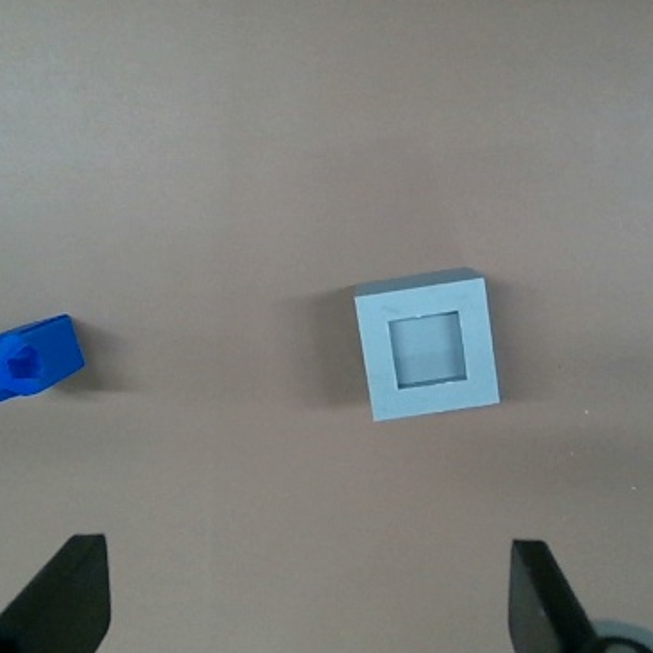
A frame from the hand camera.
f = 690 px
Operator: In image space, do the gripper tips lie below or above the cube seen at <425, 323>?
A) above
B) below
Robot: B
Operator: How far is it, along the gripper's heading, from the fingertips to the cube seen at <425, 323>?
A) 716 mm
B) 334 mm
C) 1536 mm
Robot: B
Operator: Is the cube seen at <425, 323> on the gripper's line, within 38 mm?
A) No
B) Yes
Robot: A
